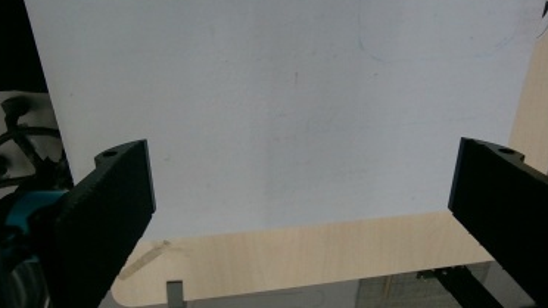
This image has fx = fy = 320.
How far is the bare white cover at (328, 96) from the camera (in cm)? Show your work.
Real size: about 49.6 cm
Edges: (52, 96), (517, 96)
Size in the image = 517 - 52 = 465 px
Depth = focal length * real size / size in the image = 320 * 49.6 / 465 = 34.1 cm
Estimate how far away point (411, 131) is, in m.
0.363
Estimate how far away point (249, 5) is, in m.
0.297
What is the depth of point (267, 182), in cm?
36.3
